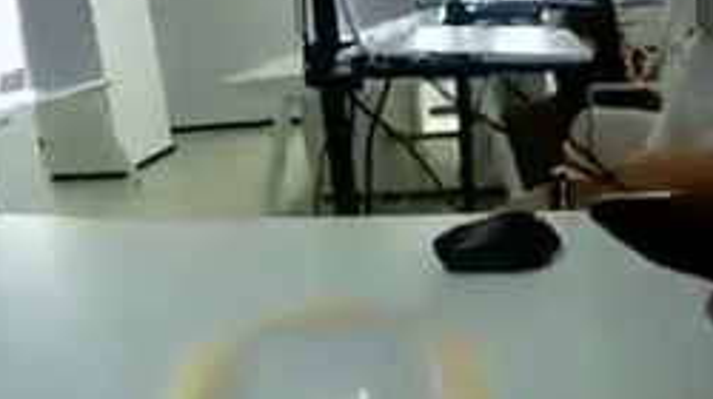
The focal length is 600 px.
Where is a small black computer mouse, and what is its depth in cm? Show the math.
Location: (506, 243)
Endpoints: (434, 242), (560, 242)
Apparent size = 560 - 434 = 126 px
True size ~ 9.6 cm
Depth = focal length * true size / apparent size = 600 * 9.6 / 126 = 45.7 cm
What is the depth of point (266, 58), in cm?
466.1
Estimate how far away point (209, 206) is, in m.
2.969
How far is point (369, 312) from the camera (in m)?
0.401
